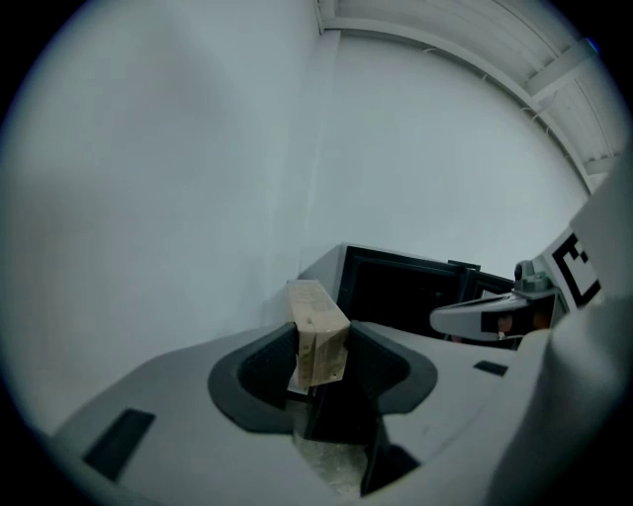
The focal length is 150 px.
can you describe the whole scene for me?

a black gripper holds a tan rectangular block in the middle of a round fisheye view. behind it there's a dark boxy object with a black front, and on the right a pale piece of equipment with a black and white marker on it. plain white walls fill the background, with a beamed ceiling at the top right.

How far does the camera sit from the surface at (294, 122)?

60.8 centimetres

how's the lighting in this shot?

dim and cool-toned, dark at the corners

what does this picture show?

a fisheye view of a black two-fingered gripper holding a light brown block over a pale surface, with white walls behind.

